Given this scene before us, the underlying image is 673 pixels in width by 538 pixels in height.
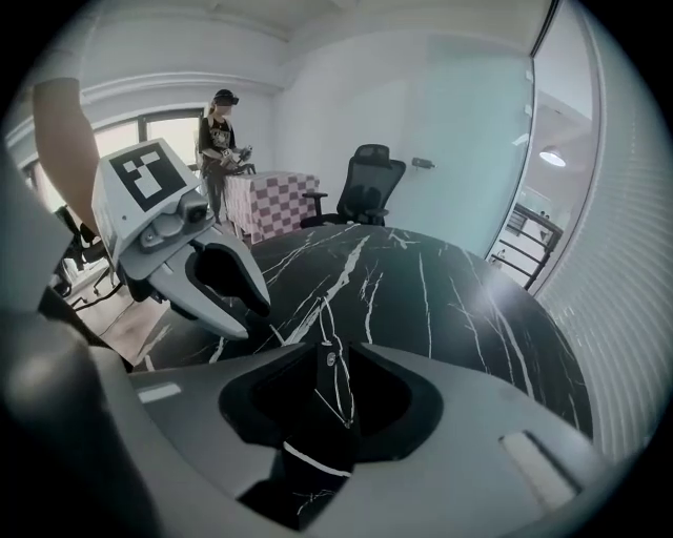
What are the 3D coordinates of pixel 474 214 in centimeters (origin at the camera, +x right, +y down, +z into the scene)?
(127.9, -44.8, 112.5)

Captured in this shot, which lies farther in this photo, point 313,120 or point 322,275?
point 313,120

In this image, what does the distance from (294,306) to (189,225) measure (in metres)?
0.161

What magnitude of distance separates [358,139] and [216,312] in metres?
2.017

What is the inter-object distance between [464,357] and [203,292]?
0.304 meters

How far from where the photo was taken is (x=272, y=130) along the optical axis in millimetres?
2156

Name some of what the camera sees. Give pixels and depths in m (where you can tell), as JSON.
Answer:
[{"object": "person", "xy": [222, 131]}, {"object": "checked cloth", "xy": [276, 203], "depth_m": 1.159}, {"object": "black mesh office chair", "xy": [368, 184]}]

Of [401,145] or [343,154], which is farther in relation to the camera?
[343,154]

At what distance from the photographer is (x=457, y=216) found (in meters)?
1.226

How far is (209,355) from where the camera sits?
13.8 cm

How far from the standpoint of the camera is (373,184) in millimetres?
1291

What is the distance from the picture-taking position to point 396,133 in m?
1.231

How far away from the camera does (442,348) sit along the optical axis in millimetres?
170

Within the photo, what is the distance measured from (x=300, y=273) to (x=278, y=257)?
7.2 centimetres

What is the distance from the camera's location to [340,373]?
0.478 ft

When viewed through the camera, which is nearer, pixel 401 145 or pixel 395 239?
pixel 395 239

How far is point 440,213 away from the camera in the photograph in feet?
4.324

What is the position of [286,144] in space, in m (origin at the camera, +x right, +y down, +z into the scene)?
(-0.777, -1.922, 2.118)
